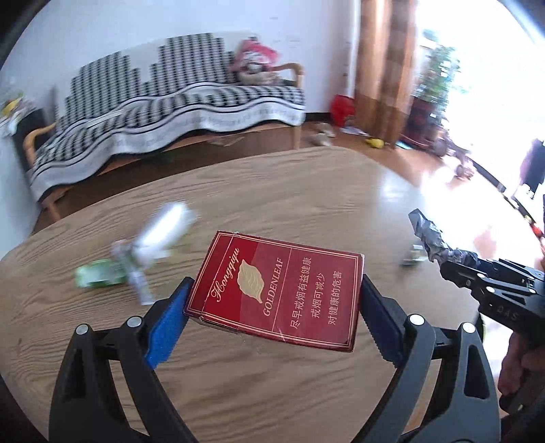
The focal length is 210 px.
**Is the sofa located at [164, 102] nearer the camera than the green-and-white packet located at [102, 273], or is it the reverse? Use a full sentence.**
In the depth comparison of the sofa located at [164, 102] and the green-and-white packet located at [102, 273], the closer one is the green-and-white packet.

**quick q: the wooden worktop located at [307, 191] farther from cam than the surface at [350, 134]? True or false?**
false

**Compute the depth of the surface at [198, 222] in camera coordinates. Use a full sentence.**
The surface at [198, 222] lies at roughly 0.304 m from the camera.

